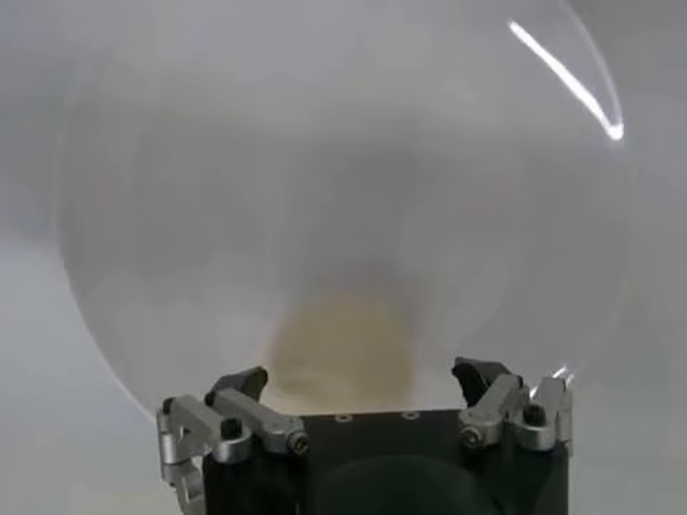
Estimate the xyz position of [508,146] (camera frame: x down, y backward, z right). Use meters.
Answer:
(-0.066, -0.276, 0.098)

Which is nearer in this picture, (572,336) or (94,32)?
(94,32)

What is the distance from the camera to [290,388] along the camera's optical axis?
10.30 inches

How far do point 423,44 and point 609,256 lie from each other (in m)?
0.170

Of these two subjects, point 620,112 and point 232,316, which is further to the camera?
point 620,112

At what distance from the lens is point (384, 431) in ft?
0.500

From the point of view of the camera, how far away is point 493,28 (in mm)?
269

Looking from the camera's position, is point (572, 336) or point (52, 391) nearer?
point (52, 391)

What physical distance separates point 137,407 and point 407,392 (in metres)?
0.154

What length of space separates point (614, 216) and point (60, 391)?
0.338 meters

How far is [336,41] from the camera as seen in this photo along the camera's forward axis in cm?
26.2

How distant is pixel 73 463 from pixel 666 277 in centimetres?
37.0

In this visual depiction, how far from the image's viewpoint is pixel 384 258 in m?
0.270

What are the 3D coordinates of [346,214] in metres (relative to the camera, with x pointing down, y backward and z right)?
(-0.024, -0.268, 0.002)

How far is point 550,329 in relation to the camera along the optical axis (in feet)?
0.918

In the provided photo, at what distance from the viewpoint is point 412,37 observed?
0.266m

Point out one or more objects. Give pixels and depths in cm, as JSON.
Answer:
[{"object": "bun", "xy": [346, 350], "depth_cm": 26.2}]

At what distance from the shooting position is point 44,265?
9.78 inches
